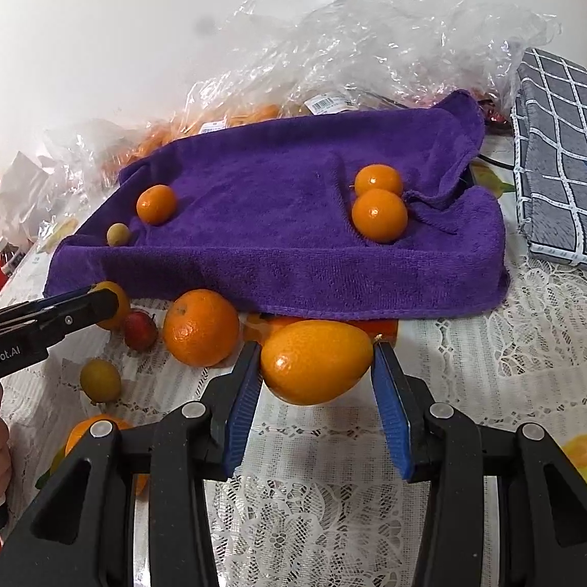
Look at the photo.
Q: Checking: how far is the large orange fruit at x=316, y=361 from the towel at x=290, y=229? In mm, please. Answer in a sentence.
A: A straight line from the large orange fruit at x=316, y=361 to the towel at x=290, y=229 would be 133 mm long.
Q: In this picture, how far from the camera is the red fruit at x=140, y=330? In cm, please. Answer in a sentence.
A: Relative to the camera, the red fruit at x=140, y=330 sits at a depth of 16.4 cm.
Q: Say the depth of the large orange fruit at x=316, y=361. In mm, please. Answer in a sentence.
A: The distance from the camera to the large orange fruit at x=316, y=361 is 102 mm.
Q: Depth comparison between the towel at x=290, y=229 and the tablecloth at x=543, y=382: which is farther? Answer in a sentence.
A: Between the towel at x=290, y=229 and the tablecloth at x=543, y=382, the greater distance from the camera belongs to the towel.
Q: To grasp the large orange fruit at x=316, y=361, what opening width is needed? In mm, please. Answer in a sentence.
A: Width-wise, the large orange fruit at x=316, y=361 comes in at 39 mm.
